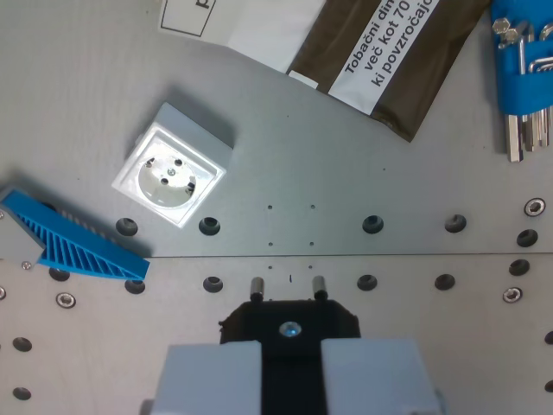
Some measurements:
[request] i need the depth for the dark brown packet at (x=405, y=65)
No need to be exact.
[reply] About 0.37 m.
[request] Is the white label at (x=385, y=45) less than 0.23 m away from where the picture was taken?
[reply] No.
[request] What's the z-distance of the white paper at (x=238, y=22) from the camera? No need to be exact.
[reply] About 0.36 m.
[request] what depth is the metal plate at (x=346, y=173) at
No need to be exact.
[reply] About 0.43 m.
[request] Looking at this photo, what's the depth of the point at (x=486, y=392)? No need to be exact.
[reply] About 0.54 m.
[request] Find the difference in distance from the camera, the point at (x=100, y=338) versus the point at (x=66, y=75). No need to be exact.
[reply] About 0.11 m.
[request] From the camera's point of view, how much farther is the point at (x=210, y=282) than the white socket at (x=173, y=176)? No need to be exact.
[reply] About 0.08 m.
